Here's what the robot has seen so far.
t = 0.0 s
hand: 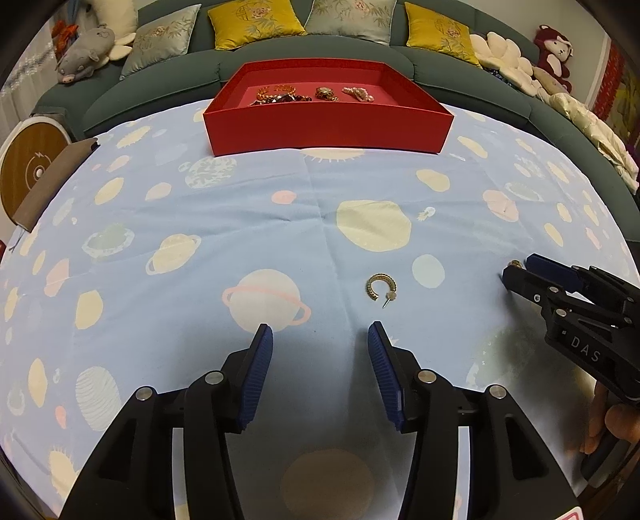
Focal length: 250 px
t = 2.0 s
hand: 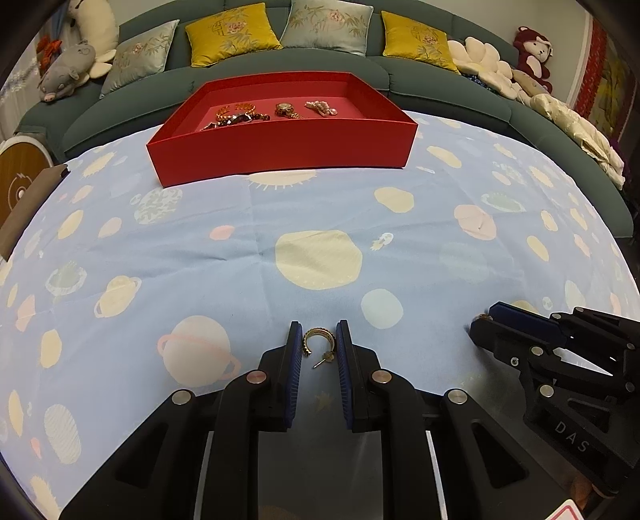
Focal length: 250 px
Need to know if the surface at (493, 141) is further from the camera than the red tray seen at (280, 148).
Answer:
yes
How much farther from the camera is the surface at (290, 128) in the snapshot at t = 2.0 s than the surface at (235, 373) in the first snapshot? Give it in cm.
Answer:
9.2 centimeters
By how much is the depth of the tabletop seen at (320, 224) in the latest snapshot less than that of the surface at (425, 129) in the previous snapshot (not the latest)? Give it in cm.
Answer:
3.0 centimeters
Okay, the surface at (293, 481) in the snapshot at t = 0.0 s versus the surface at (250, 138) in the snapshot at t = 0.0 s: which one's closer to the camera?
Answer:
the surface at (293, 481) in the snapshot at t = 0.0 s
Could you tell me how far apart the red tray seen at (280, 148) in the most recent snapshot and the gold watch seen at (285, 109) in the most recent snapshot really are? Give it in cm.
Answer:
14.1 centimeters
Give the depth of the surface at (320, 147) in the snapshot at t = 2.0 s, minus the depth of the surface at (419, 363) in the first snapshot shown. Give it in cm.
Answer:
7.1 centimeters
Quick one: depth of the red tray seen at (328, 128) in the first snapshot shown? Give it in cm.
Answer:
20.1 centimeters
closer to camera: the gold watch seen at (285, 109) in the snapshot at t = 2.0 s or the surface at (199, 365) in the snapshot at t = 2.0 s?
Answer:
the surface at (199, 365) in the snapshot at t = 2.0 s
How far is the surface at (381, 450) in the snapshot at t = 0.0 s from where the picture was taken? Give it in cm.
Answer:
9.8 centimeters
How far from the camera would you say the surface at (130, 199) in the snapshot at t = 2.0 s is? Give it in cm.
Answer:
18.6 centimeters
